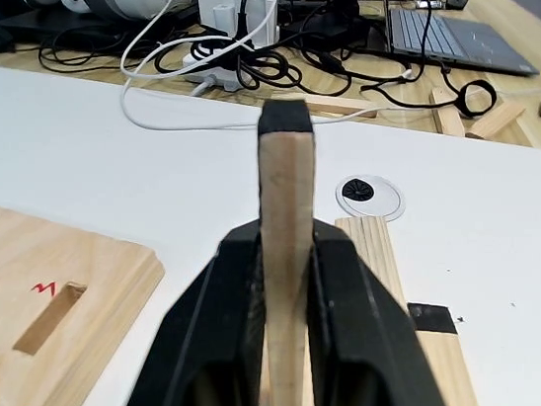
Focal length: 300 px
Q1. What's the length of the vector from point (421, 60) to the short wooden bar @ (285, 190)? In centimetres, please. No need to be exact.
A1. 55

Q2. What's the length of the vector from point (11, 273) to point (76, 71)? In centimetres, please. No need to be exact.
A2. 36

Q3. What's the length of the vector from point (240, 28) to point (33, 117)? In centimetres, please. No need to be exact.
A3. 27

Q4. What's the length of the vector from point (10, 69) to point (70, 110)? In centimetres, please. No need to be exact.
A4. 16

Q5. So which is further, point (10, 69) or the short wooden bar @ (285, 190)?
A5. point (10, 69)

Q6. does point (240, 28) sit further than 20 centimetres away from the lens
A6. yep

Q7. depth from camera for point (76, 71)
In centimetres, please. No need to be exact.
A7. 42

